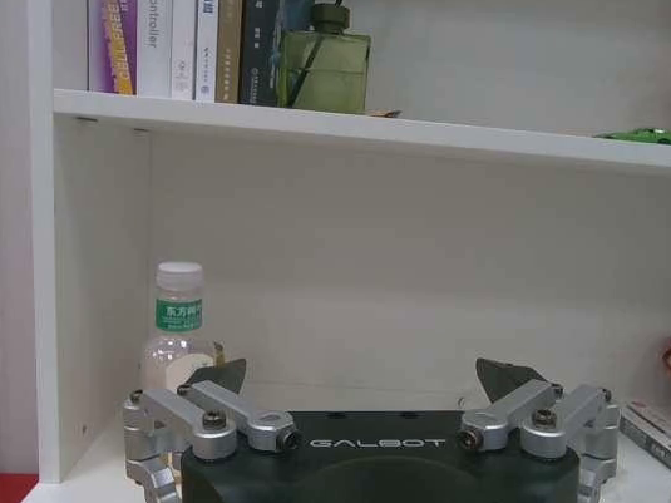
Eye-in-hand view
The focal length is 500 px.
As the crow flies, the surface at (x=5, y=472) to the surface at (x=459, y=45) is 33.5 inches.
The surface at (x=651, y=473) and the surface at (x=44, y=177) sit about 26.7 inches from each other.
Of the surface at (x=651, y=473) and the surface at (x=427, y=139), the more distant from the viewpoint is the surface at (x=651, y=473).
